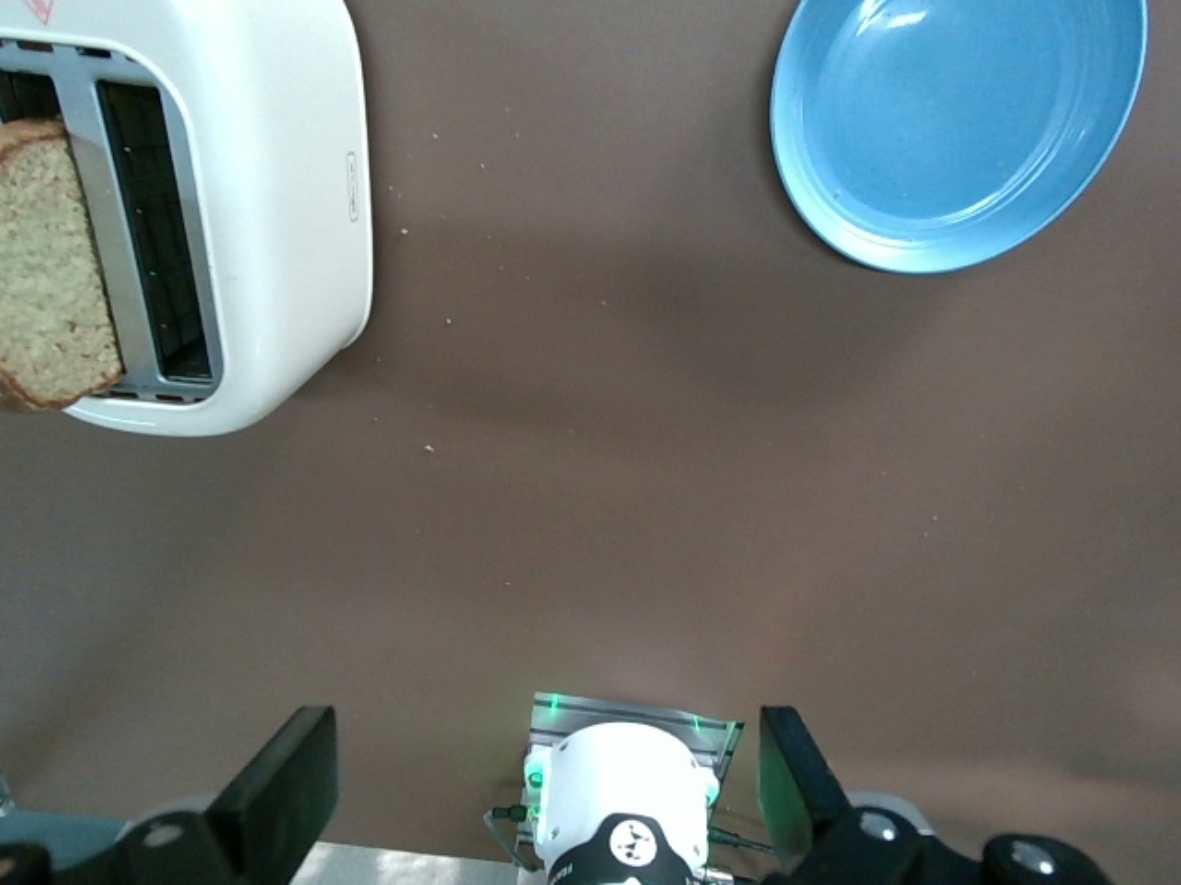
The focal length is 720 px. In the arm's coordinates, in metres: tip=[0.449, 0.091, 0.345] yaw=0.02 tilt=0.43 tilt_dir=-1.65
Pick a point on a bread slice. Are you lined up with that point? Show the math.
Bread slice: pixel (59, 349)
Going straight down, the gripper lands at: (602, 279)
Gap right in the picture ≈ -0.222 m
Gap up in the picture ≈ 0.027 m, ignoring height (the point only appears below the landing spot because of the viewpoint)
Picture right, in the arm's axes = (cos(yaw), sin(yaw)) = (cos(0.02), sin(0.02)) = (1.000, 0.020)
Picture up, in the arm's axes = (-sin(yaw), cos(yaw)) = (-0.020, 1.000)
Move = gap right · picture right + gap up · picture up = -0.222 · (1.000, 0.020) + 0.027 · (-0.020, 1.000) = (-0.223, 0.023) m
Target = tip + move = (0.449, 0.091) + (-0.223, 0.023) = (0.226, 0.114) m
Length of the move = √((-0.223)² + 0.023²) = 0.224 m
Lined up (within 0.02 m)? 0.224 ≥ 0.02, so no
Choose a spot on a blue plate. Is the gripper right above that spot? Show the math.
Blue plate: pixel (942, 128)
Going straight down, the gripper lands at: (602, 279)
Gap right in the picture ≈ 0.201 m
Gap up in the picture ≈ 0.091 m
Picture right, in the arm's axes = (cos(yaw), sin(yaw)) = (cos(0.02), sin(0.02)) = (1.000, 0.020)
Picture up, in the arm's axes = (-sin(yaw), cos(yaw)) = (-0.020, 1.000)
Move = gap right · picture right + gap up · picture up = 0.201 · (1.000, 0.020) + 0.091 · (-0.020, 1.000) = (0.199, 0.095) m
Target = tip + move = (0.449, 0.091) + (0.199, 0.095) = (0.648, 0.186) m
Length of the move = √(0.199² + 0.095²) = 0.221 m
Lined up (within 0.02 m)? 0.221 ≥ 0.02, so no
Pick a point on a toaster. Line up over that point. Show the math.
Toaster: pixel (211, 115)
Going straight down, the gripper lands at: (602, 279)
Gap right in the picture ≈ -0.150 m
Gap up in the picture ≈ 0.114 m
Picture right, in the arm's axes = (cos(yaw), sin(yaw)) = (cos(0.02), sin(0.02)) = (1.000, 0.020)
Picture up, in the arm's axes = (-sin(yaw), cos(yaw)) = (-0.020, 1.000)
Move = gap right · picture right + gap up · picture up = -0.150 · (1.000, 0.020) + 0.114 · (-0.020, 1.000) = (-0.152, 0.111) m
Target = tip + move = (0.449, 0.091) + (-0.152, 0.111) = (0.297, 0.202) m
Length of the move = √((-0.152)² + 0.111²) = 0.188 m
Lined up before the move (within 0.02 m)? 0.188 ≥ 0.02, so no
